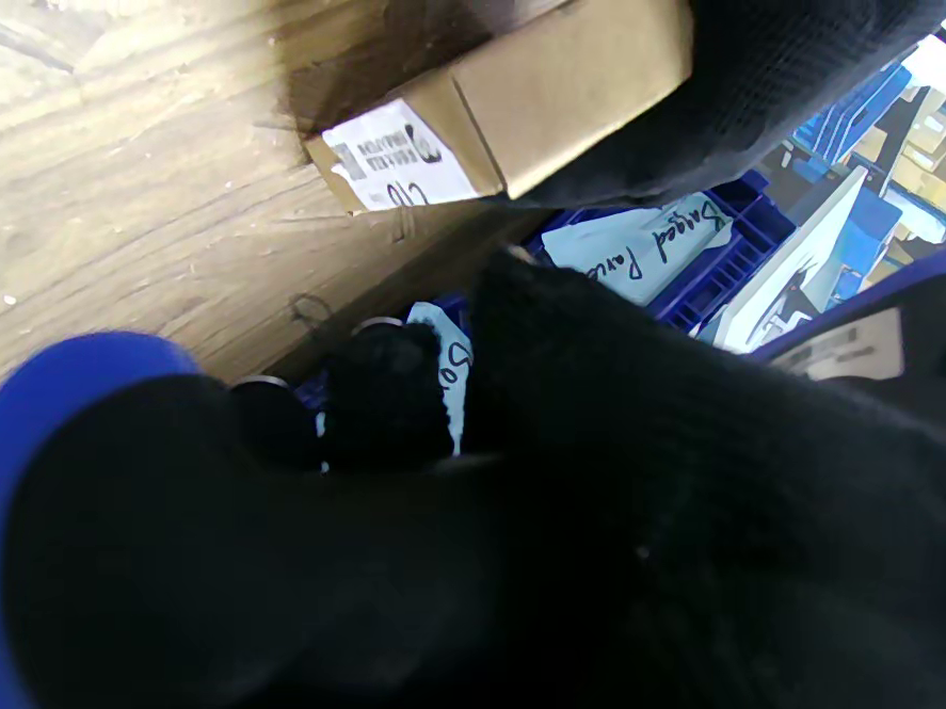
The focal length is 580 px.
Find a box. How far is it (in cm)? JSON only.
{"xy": [475, 131], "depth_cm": 14.9}
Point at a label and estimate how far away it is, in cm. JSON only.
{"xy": [384, 142], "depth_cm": 18.2}
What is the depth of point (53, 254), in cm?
17.4
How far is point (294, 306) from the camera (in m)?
0.291
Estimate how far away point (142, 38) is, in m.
0.150
